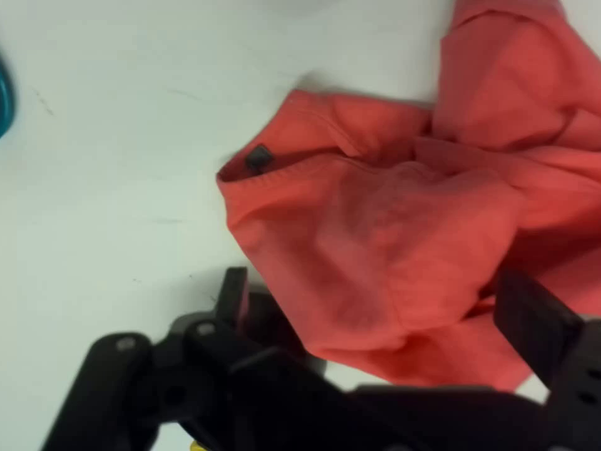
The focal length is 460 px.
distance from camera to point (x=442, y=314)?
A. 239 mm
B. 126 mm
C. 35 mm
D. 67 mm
A. 239 mm
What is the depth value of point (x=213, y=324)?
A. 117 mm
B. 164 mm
A. 117 mm
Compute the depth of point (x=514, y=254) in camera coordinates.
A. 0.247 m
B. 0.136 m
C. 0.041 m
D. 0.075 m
A. 0.247 m
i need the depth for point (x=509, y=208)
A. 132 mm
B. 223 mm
B. 223 mm
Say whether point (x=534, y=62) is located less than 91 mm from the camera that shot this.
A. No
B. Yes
A. No
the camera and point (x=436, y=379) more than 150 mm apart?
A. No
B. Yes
B. Yes
